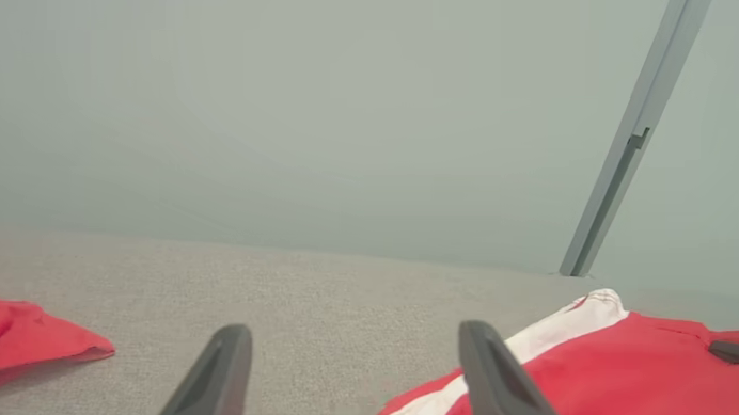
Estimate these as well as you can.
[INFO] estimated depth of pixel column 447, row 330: 15in
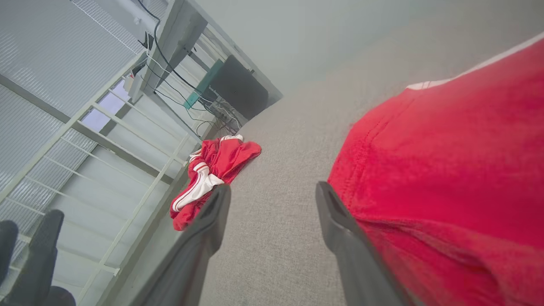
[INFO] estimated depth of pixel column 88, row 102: 80in
